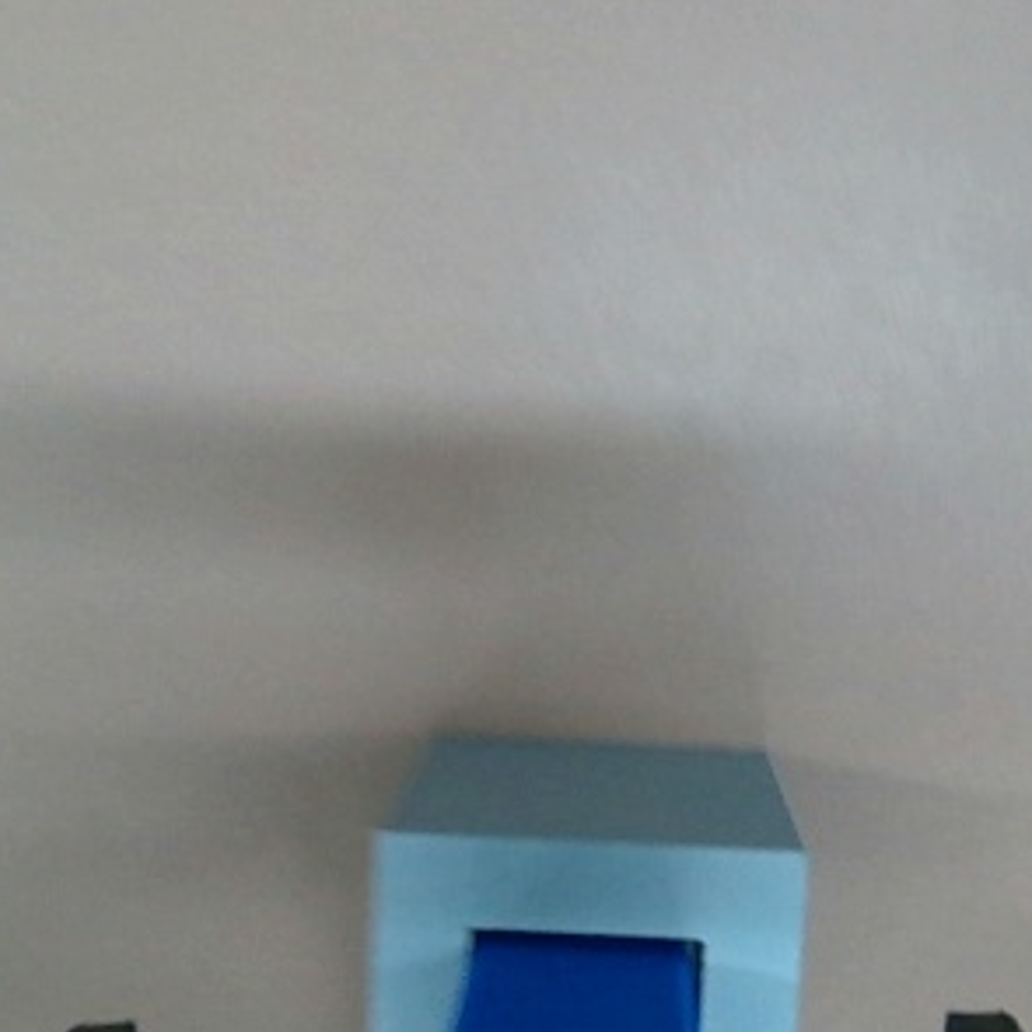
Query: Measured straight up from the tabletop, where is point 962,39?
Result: 0 millimeters.
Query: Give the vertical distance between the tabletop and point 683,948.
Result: 78 millimeters.
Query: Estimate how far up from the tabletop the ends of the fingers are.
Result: 200 millimeters.
